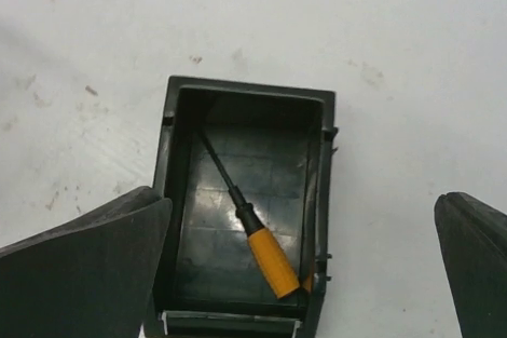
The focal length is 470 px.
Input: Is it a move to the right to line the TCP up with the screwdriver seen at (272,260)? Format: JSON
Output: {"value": false}
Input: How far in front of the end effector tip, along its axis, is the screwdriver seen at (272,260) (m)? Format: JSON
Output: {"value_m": 0.08}
